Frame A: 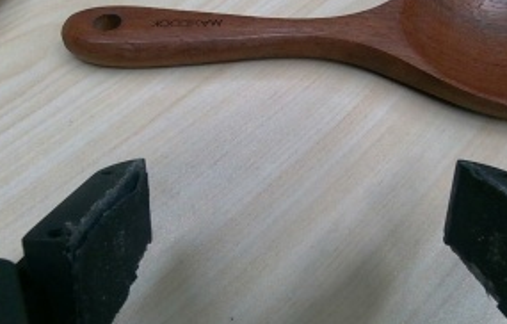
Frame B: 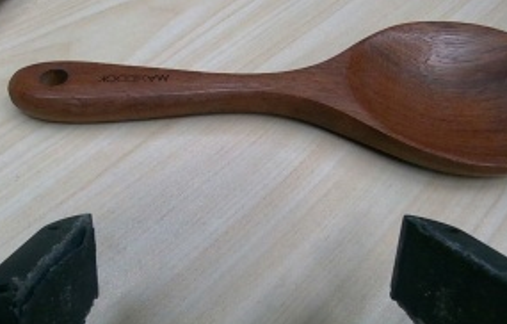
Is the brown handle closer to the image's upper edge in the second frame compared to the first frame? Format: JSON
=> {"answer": "no"}
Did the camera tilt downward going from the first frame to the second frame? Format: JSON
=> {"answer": "no"}
